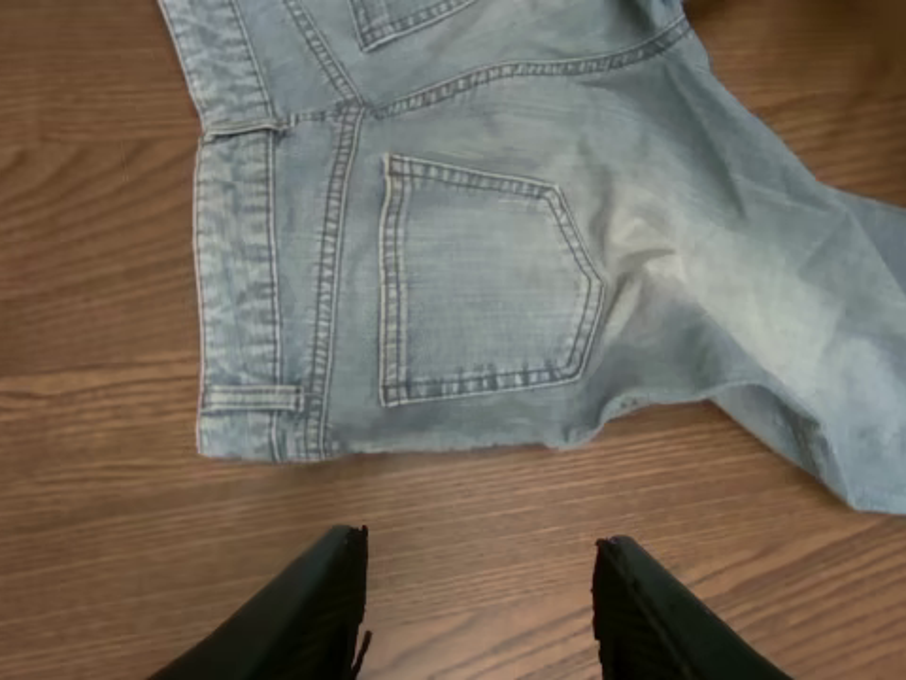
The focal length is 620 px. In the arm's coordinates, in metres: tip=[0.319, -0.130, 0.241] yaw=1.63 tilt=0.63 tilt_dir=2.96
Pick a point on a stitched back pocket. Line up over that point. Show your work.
Stitched back pocket: pixel (493, 289)
Where the gripper would land: (402, 471)
Gap right in the image ≈ 0.050 m
Gap up in the image ≈ 0.104 m
Image right, in the arm's axes = (cos(yaw), sin(yaw)) = (cos(1.63), sin(1.63)) = (-0.059, 0.998)
Image up, in the arm's axes = (-sin(yaw), cos(yaw)) = (-0.998, -0.059)
Move = gap right × image right + gap up × image up = 0.050 × (-0.059, 0.998) + 0.104 × (-0.998, -0.059) = (-0.107, 0.044) m
Target = tip + move = (0.319, -0.130) + (-0.107, 0.044) = (0.212, -0.086) m
Length of the move = √((-0.107)² + 0.044²) = 0.116 m
Lined up before the move (within 0.02 m)? 0.116 ≥ 0.02, so no
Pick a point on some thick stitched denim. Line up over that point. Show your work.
Thick stitched denim: pixel (523, 246)
Where the gripper would land: (402, 471)
Gap right in the image ≈ 0.068 m
Gap up in the image ≈ 0.132 m
Image right, in the arm's axes = (cos(yaw), sin(yaw)) = (cos(1.63), sin(1.63)) = (-0.059, 0.998)
Image up, in the arm's axes = (-sin(yaw), cos(yaw)) = (-0.998, -0.059)
Move = gap right × image right + gap up × image up = 0.068 × (-0.059, 0.998) + 0.132 × (-0.998, -0.059) = (-0.136, 0.060) m
Target = tip + move = (0.319, -0.130) + (-0.136, 0.060) = (0.183, -0.070) m
Length of the move = √((-0.136)² + 0.060²) = 0.149 m
Lined up before the move (within 0.02 m)? 0.149 ≥ 0.02, so no
